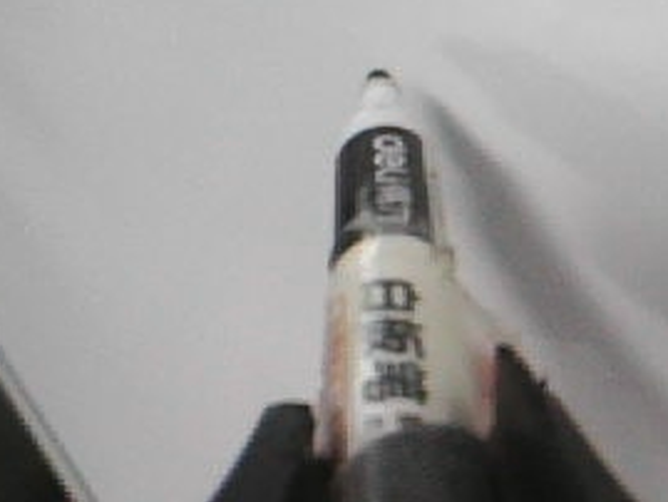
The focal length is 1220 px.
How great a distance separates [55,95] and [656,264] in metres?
0.238

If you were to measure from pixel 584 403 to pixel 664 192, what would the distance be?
4.8 centimetres

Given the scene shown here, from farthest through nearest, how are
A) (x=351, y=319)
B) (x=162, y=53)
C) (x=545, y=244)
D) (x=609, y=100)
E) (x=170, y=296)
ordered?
1. (x=170, y=296)
2. (x=162, y=53)
3. (x=545, y=244)
4. (x=609, y=100)
5. (x=351, y=319)

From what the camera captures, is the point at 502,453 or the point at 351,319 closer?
the point at 502,453

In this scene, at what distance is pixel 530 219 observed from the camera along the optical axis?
21.0cm

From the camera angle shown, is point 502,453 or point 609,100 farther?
point 609,100

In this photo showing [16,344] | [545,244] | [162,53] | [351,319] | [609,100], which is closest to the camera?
[351,319]

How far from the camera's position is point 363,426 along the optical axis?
4.22 inches

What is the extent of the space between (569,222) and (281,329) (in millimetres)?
115

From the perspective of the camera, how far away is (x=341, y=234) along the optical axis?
156 mm

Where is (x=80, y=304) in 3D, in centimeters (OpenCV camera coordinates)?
(-8.5, 1.8, 42.2)

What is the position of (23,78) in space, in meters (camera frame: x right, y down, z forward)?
(-0.100, -0.056, 0.396)

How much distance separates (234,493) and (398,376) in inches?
1.08

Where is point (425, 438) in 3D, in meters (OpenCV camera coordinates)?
(0.008, 0.016, 0.104)

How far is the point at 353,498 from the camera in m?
0.095

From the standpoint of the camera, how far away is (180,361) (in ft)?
1.190

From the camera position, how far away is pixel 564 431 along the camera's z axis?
4.16 inches

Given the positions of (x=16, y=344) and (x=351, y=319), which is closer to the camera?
(x=351, y=319)

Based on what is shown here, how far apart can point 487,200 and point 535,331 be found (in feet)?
0.082

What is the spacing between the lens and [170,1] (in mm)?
294

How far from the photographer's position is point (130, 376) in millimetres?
401

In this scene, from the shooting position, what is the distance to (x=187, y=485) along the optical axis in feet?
1.278

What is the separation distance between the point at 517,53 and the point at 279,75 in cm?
7.8
